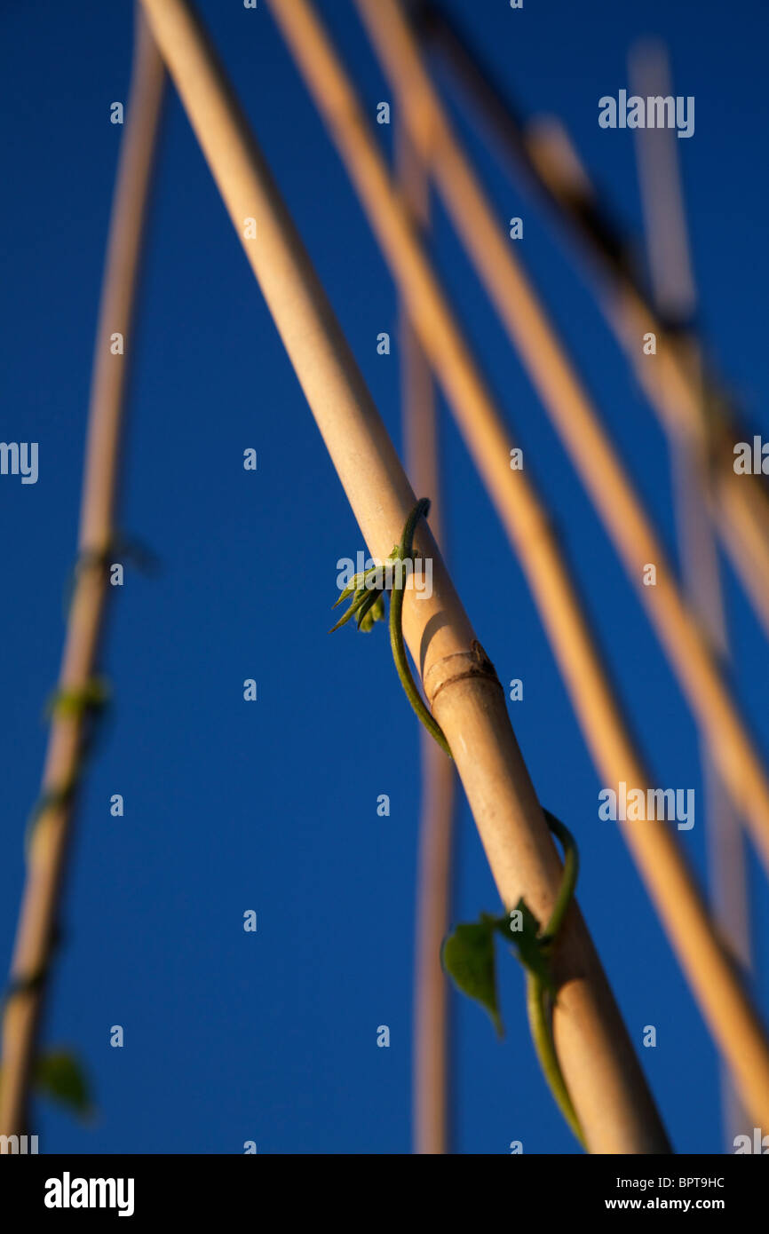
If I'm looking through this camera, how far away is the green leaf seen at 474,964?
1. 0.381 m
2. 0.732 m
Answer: 1. 0.381 m
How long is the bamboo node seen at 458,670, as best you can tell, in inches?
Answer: 0.6 in.
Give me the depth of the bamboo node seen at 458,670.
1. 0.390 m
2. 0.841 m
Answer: 1. 0.390 m
